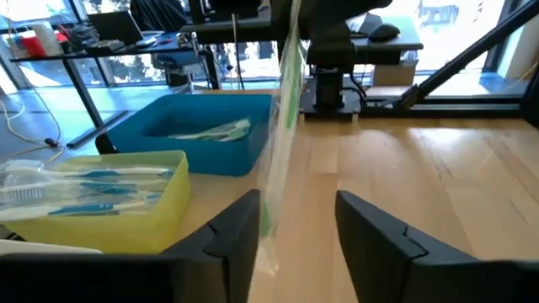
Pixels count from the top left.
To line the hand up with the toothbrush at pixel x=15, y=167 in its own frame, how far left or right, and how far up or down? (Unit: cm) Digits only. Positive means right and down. [-29.7, 6.1]
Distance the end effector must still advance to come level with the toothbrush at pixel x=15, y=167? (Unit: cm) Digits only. 18.0
